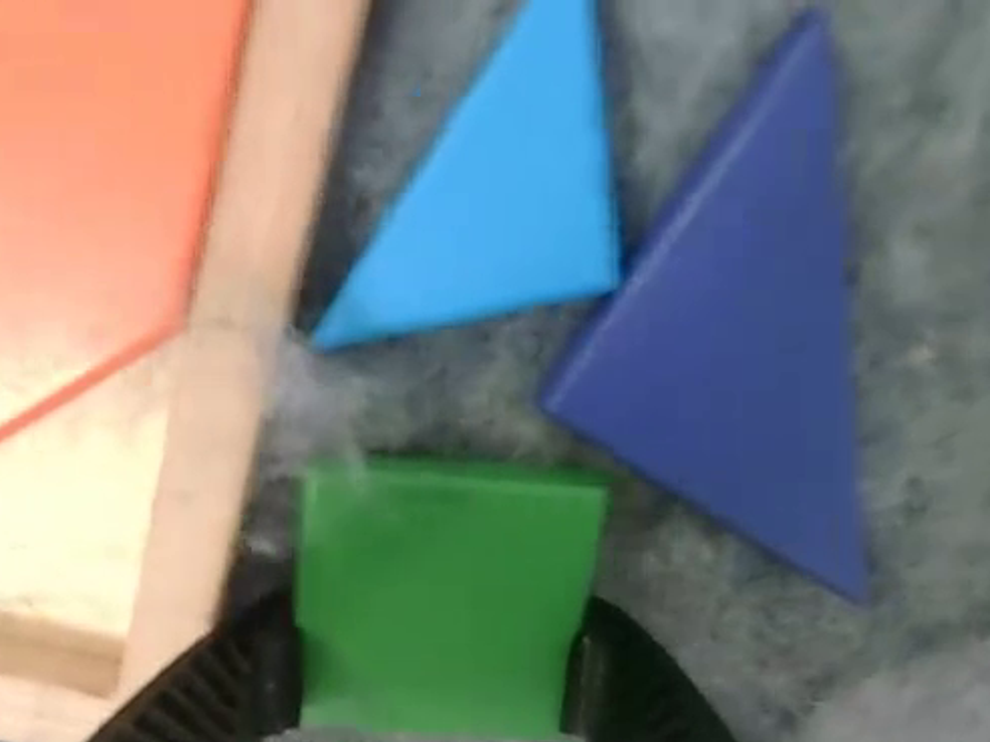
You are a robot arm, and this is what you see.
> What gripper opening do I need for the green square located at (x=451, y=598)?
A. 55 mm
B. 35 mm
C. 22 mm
B
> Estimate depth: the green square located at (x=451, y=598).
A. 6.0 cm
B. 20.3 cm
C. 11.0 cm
C
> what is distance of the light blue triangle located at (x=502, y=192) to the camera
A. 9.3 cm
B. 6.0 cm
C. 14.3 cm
A
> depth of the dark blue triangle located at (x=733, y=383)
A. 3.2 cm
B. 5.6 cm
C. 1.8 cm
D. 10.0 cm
D
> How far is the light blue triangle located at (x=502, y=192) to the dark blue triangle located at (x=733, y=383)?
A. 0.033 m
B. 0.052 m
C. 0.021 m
A
